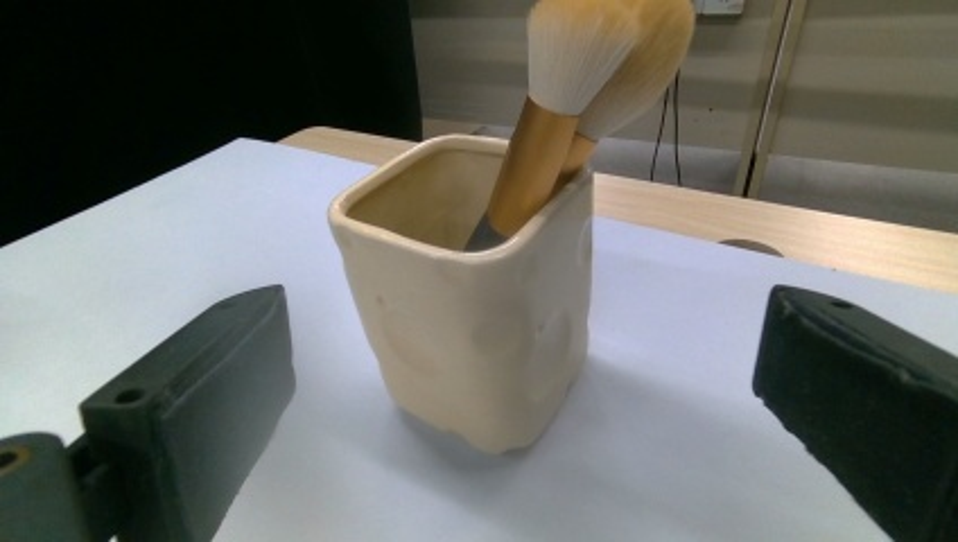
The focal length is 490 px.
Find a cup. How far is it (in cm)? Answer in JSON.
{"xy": [473, 317], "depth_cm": 15.7}
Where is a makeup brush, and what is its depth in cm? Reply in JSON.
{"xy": [584, 37], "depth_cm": 14.2}
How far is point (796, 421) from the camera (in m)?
0.080
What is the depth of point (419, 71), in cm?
167.3
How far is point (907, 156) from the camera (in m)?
1.135
